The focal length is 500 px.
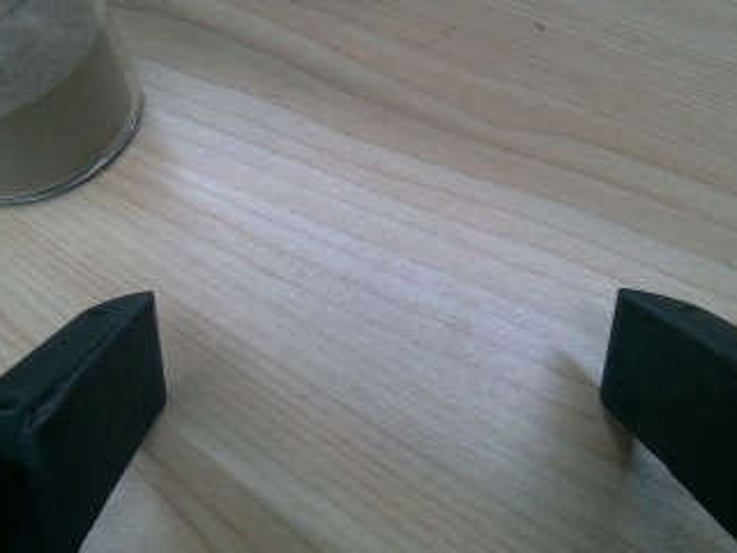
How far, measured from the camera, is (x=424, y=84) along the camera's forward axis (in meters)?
0.16

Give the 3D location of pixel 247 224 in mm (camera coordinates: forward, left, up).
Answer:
(129, 32, 14)

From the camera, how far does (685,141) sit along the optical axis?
15.4 centimetres

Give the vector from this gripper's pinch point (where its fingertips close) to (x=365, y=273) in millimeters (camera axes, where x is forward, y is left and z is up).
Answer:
(13, 2, 7)

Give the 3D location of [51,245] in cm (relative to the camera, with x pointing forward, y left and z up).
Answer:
(12.4, 8.2, 0.8)

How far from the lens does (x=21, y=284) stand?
119 mm

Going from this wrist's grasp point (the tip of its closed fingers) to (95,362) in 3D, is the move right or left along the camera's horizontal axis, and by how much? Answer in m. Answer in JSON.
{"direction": "left", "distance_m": 0.038}

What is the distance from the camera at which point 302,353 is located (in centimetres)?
11.6

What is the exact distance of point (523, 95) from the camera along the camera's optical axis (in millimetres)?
158

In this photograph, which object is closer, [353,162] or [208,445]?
[208,445]

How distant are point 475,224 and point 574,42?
0.273ft

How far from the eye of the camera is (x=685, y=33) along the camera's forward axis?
0.18 m

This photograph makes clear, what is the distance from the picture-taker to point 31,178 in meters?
0.12

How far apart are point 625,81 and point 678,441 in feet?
0.42

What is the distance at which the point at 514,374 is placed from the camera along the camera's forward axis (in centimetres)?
11.7

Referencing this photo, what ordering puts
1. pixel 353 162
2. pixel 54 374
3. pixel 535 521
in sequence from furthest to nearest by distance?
1. pixel 353 162
2. pixel 535 521
3. pixel 54 374

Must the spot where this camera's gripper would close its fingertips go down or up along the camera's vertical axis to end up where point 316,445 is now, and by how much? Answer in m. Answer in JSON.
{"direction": "down", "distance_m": 0.030}

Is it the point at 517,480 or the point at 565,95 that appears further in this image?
the point at 565,95

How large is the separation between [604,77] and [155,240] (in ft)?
0.48

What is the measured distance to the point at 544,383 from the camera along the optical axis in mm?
116

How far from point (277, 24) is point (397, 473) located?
147 mm

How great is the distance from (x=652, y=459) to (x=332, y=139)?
0.11 m

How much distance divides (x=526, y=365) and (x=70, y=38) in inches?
5.10

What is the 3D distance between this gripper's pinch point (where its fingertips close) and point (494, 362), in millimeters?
31

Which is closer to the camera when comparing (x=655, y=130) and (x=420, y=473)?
(x=420, y=473)

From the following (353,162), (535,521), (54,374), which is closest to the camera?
(54,374)

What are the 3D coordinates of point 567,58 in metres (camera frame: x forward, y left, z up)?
(0.166, -0.064, 0.071)
